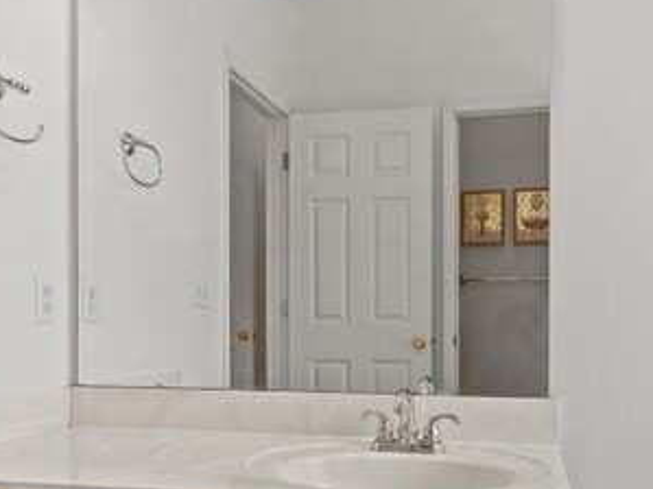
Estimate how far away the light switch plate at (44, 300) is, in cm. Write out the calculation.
Opposite edges: (46, 277), (46, 325)
Actual size ≈ 11.5 cm
Apparent size = 325 - 277 = 48 px
Focal length ≈ 750 px
Depth = focal length · actual size / apparent size = 750 · 11.5 / 48 = 179.7 cm
